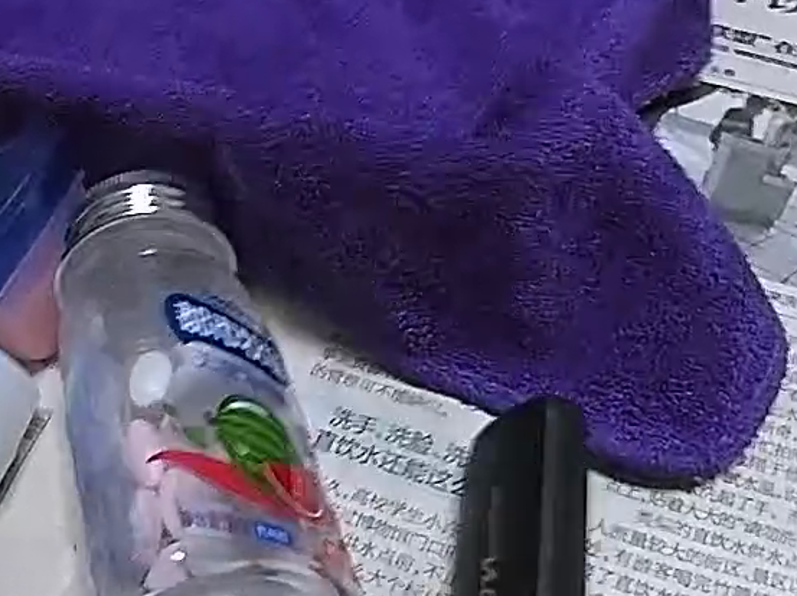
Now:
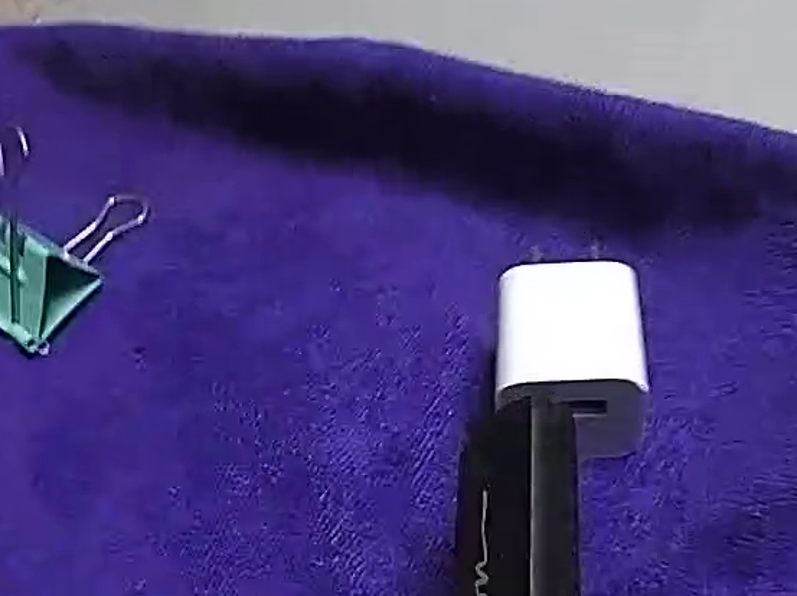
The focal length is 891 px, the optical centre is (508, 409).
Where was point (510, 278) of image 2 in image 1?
out of view
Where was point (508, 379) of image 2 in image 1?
out of view
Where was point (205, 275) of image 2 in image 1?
out of view
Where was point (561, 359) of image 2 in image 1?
out of view
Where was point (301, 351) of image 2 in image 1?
out of view
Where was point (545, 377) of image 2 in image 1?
out of view
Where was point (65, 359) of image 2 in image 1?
out of view
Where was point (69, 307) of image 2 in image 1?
out of view
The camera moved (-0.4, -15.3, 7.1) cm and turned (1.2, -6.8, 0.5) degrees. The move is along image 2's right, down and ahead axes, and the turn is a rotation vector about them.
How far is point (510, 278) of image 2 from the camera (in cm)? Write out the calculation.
Match in image 1: out of view, so can't triangulate
Estimated depth ≈ 16.7 cm
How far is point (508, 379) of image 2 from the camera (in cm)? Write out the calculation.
Match in image 1: out of view, so can't triangulate
Estimated depth ≈ 15.5 cm
